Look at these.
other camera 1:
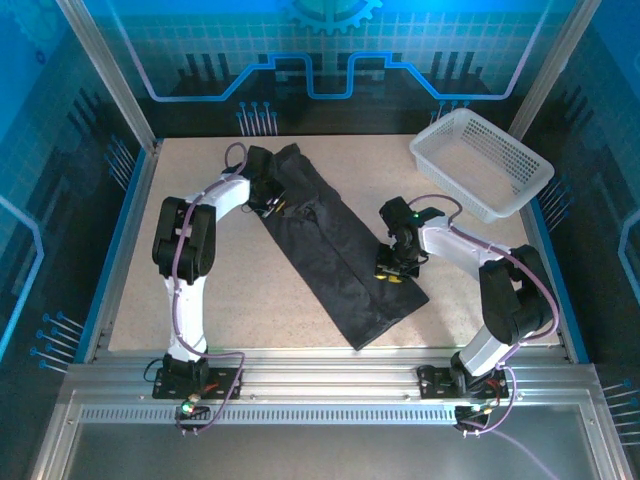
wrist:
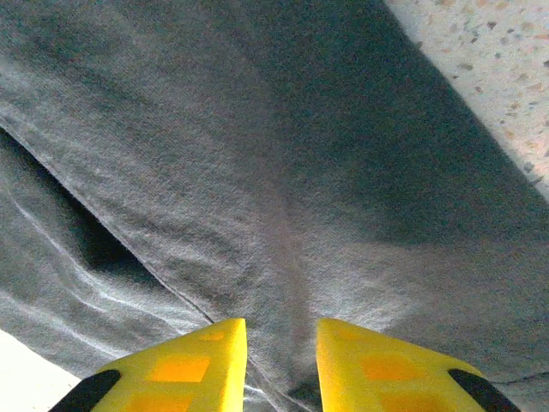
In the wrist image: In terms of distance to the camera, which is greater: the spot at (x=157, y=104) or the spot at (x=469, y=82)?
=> spot at (x=157, y=104)
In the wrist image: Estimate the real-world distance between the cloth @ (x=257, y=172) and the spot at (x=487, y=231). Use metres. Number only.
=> 0.077
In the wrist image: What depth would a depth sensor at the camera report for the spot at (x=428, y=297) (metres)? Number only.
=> 0.125
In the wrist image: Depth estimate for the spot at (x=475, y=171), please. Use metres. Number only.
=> 0.097
